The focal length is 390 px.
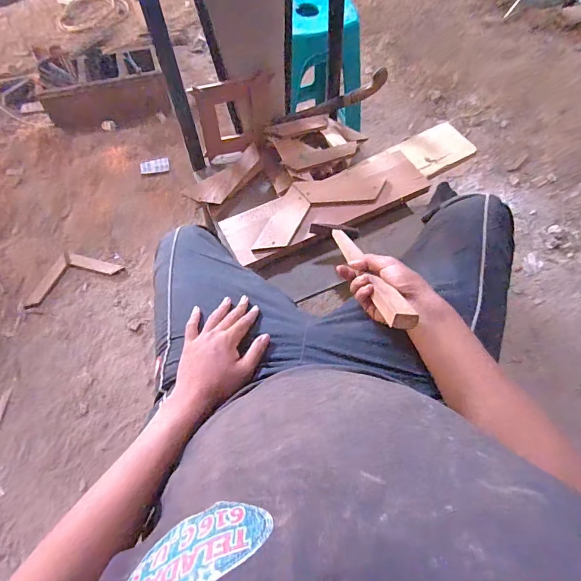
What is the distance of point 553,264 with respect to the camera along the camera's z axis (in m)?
1.29

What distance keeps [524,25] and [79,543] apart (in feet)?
8.52

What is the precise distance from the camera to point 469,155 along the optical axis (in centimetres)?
86.0

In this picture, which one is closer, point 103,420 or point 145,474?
point 145,474

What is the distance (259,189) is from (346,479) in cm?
70.3

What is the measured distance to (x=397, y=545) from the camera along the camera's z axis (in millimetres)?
191

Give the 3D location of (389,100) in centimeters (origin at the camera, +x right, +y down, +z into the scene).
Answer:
(39.3, -75.6, 155.7)

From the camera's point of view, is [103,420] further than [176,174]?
No

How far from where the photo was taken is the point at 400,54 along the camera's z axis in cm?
173.3

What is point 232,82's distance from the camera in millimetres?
778

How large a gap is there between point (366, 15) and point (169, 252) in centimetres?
197.4

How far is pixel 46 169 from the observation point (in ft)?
4.62

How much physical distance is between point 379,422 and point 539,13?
93.97 inches

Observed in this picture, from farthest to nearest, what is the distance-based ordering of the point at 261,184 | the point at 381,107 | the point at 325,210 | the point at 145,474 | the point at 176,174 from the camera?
the point at 381,107 > the point at 176,174 > the point at 261,184 > the point at 325,210 > the point at 145,474

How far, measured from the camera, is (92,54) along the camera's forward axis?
138.4 centimetres

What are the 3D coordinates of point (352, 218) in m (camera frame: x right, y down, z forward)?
(0.120, -0.138, 0.755)

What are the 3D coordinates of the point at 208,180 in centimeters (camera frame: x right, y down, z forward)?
(-16.7, -22.6, 80.3)

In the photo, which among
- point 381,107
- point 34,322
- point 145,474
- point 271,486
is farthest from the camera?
point 381,107

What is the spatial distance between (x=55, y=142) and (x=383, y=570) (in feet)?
5.56

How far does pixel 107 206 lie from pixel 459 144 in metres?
1.11

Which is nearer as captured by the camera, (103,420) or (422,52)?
(103,420)

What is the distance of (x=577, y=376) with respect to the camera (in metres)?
1.09

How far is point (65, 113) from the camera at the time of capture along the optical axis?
142.4 centimetres
